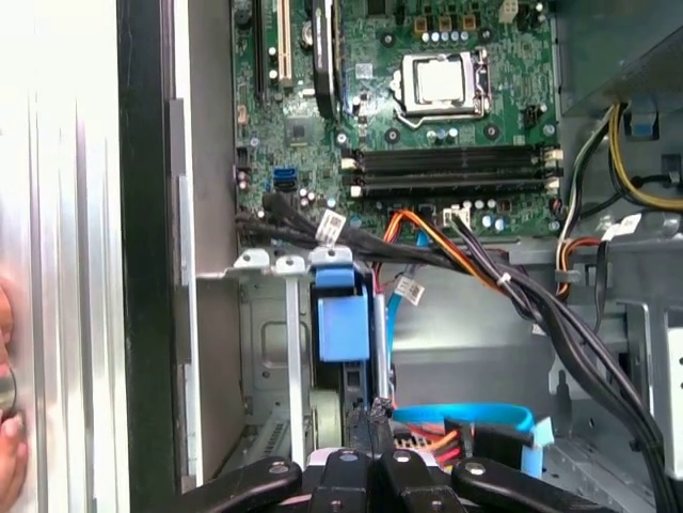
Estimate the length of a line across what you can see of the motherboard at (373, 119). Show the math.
Real size ~ 24.4 cm
Edges: (236, 119), (556, 119)
Size in pixels = 556 - 236 = 320 px
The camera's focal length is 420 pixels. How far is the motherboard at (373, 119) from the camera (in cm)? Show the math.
Distance = focal length * real size / size in pixels = 420 * 24.4 / 320 = 32.0 cm
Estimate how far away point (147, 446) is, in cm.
16.2
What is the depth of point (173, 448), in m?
0.163
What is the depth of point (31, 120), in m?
0.347
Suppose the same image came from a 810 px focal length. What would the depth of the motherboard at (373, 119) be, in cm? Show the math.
Distance = focal length * real size / size in pixels = 810 * 24.4 / 320 = 61.8 cm
